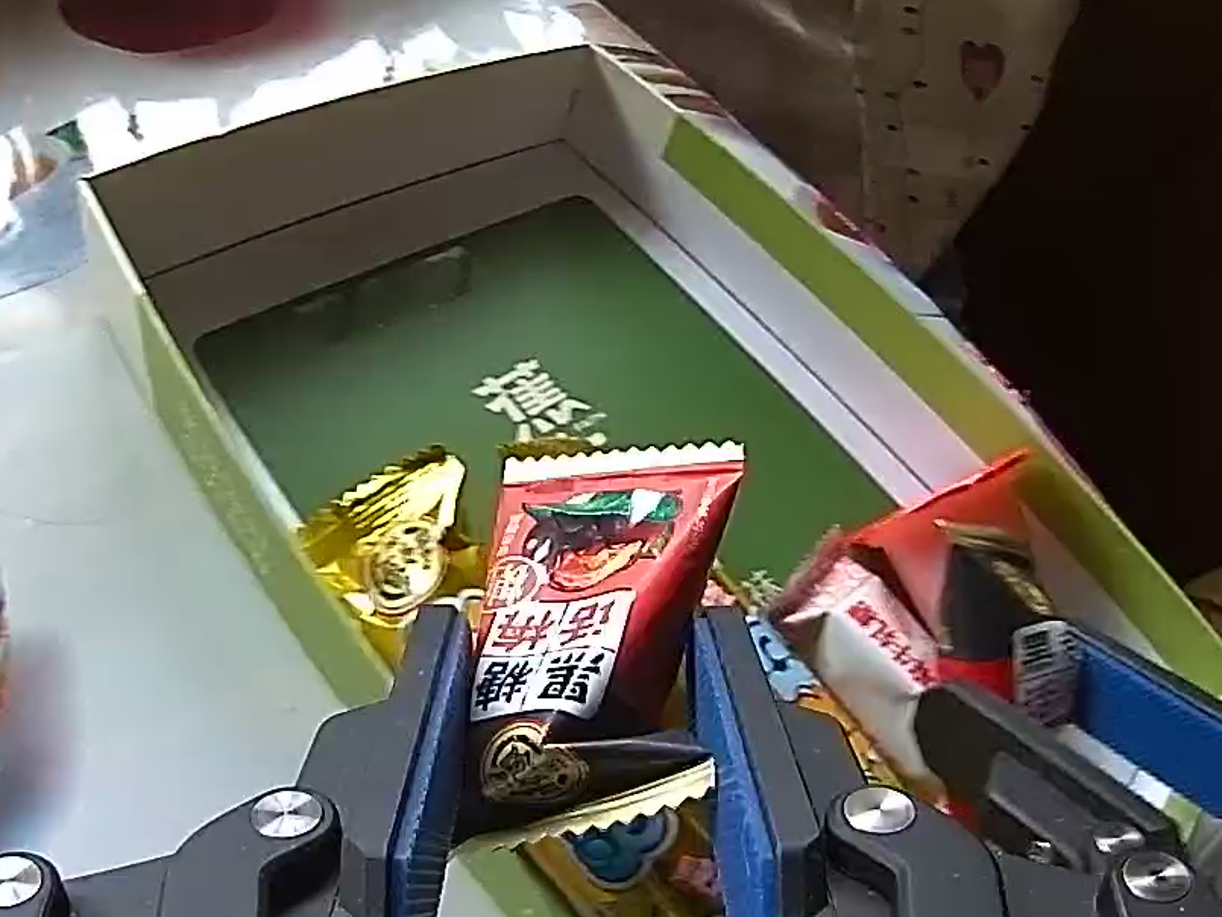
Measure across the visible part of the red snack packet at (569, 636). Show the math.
Actual span ≈ 2.5 cm
Endpoints: (479, 627), (682, 649)
Apparent span = sqrt((682 - 479)^2 + (649 - 627)^2) = 204 px
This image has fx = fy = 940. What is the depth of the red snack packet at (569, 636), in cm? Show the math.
Distance = focal length * actual span / apparent span = 940 * 2.5 / 204 = 11.5 cm
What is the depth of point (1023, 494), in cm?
20.1
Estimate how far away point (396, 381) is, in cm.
20.6
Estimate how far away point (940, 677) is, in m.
0.162
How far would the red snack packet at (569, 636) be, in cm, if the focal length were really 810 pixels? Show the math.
Distance = focal length * actual span / apparent span = 810 * 2.5 / 204 = 9.9 cm
